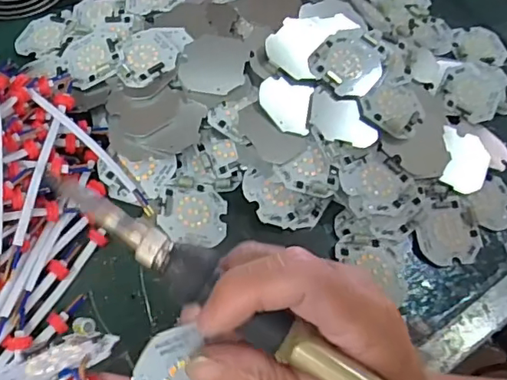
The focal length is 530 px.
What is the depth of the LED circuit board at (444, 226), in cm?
36.7
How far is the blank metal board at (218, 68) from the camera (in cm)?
37.9
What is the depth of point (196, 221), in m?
0.35
